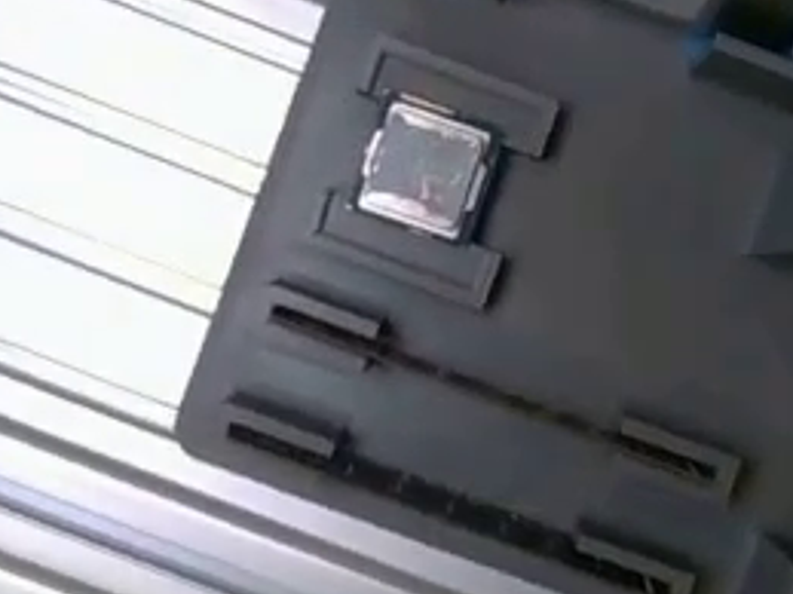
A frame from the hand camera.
- In the real world, how wide is the square chip, in cm?
- 3.4 cm.
- How much distance separates the camera from the square chip, in cm?
- 34.7 cm.
